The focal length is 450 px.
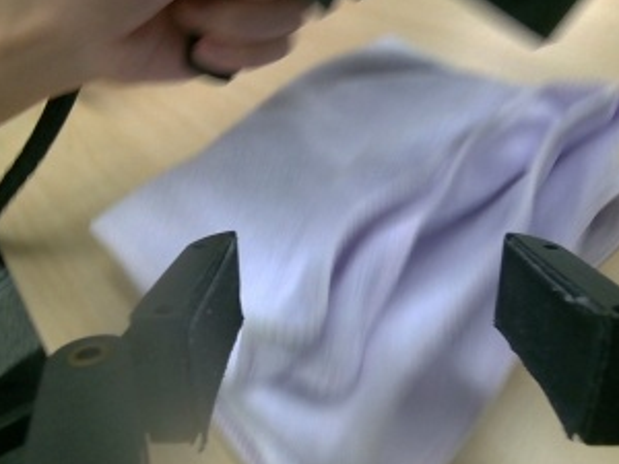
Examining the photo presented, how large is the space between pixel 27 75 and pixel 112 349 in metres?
0.170

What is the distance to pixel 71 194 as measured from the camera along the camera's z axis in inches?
12.19

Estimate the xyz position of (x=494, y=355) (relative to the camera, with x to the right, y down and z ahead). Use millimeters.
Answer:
(62, 41, 147)

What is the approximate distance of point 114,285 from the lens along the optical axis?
0.798 feet

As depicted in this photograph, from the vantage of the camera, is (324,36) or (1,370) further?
(1,370)

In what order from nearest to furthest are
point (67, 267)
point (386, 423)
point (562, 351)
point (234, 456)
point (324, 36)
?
point (562, 351)
point (386, 423)
point (234, 456)
point (67, 267)
point (324, 36)

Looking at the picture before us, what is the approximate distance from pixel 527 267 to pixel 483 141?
0.095m

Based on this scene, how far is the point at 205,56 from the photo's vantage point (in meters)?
0.204

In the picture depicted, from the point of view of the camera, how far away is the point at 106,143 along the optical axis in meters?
0.342

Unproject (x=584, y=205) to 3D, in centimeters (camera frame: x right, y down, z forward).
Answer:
(9.5, -0.9, 14.9)

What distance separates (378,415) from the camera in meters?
0.139

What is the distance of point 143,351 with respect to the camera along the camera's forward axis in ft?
0.224

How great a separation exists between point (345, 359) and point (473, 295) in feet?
0.150

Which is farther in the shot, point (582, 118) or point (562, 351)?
point (582, 118)

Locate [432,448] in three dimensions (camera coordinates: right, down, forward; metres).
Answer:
(0.041, 0.072, 0.147)

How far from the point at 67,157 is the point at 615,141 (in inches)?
13.69

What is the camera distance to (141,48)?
0.193 meters

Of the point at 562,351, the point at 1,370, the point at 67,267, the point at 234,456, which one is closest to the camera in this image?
the point at 562,351

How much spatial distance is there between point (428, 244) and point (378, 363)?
4.5cm

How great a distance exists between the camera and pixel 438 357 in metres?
0.142

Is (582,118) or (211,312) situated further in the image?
(582,118)

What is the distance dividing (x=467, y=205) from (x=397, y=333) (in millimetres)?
54

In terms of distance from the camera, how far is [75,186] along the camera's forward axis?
314 mm
